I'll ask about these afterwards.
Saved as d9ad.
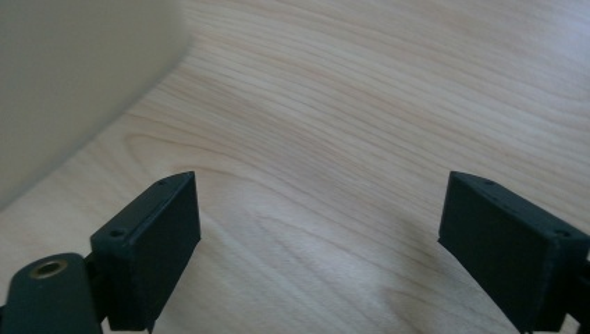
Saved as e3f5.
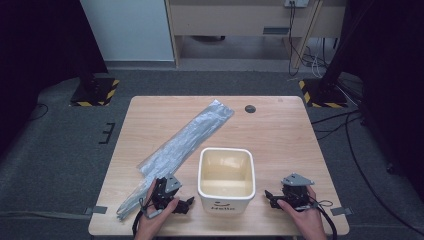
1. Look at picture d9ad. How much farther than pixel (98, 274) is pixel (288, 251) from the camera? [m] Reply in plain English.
The additional distance from the camera to pixel (288, 251), beyond pixel (98, 274), is 0.047 metres.
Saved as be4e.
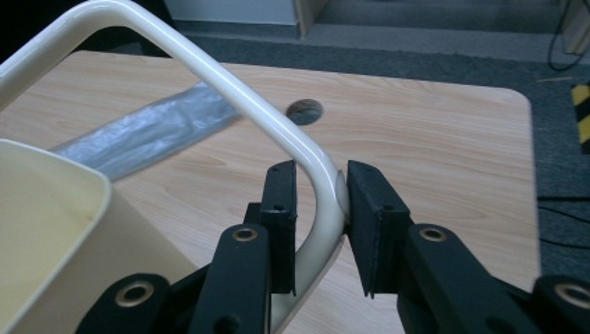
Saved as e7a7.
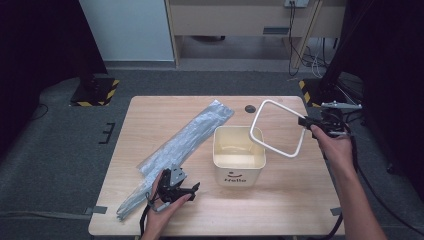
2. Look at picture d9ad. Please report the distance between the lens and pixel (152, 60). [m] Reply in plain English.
From the look of it, pixel (152, 60) is 0.142 metres from the camera.
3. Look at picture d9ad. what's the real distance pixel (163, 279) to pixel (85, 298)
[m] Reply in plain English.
The vector from pixel (163, 279) to pixel (85, 298) has a length of 0.021 metres.
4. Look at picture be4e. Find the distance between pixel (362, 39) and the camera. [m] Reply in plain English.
The image puts pixel (362, 39) at a depth of 1.474 metres.
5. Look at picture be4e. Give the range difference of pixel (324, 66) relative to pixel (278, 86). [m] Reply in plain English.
Compared with pixel (278, 86), pixel (324, 66) is farther from the lens by 0.979 metres.
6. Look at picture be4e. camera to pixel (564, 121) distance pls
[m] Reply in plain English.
Pixel (564, 121) appears at a camera distance of 0.999 metres.
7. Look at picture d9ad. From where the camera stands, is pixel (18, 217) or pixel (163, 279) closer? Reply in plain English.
For pixel (18, 217) versus pixel (163, 279), closer to the camera is pixel (163, 279).
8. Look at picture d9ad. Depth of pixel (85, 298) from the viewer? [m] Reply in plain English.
The estimated depth of pixel (85, 298) from the camera is 0.050 metres.
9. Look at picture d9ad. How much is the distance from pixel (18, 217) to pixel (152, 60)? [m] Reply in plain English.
Measured point to point, pixel (18, 217) and pixel (152, 60) are 0.083 metres apart.
